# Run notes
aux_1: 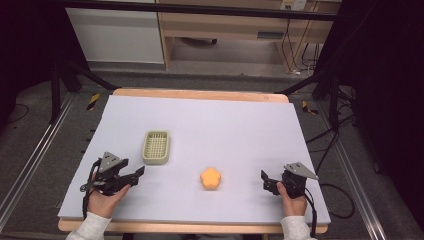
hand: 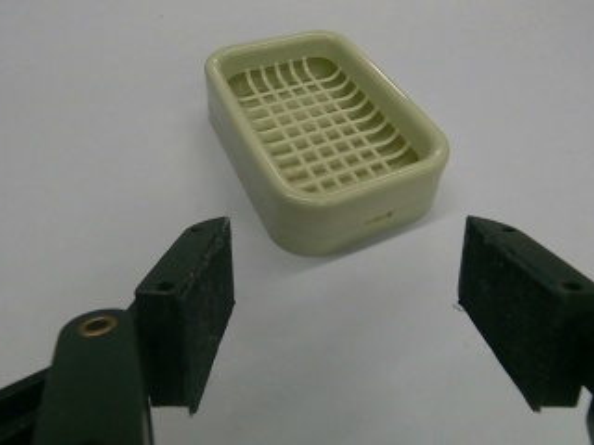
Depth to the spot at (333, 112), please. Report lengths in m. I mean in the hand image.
I'd estimate 0.218 meters.
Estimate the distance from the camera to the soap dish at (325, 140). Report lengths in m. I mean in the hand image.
Roughly 0.197 meters from the viewpoint.
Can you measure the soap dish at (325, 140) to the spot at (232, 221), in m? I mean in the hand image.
Somewhere around 0.060 meters.
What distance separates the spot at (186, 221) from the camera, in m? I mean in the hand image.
About 0.183 meters from the camera.
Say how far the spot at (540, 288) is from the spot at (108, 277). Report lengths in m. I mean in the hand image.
0.153 meters
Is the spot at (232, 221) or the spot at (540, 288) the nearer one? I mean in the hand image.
The spot at (540, 288) is closer.
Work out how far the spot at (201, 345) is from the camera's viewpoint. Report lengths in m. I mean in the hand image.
About 0.078 meters.
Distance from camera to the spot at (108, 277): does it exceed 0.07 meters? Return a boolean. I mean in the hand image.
true
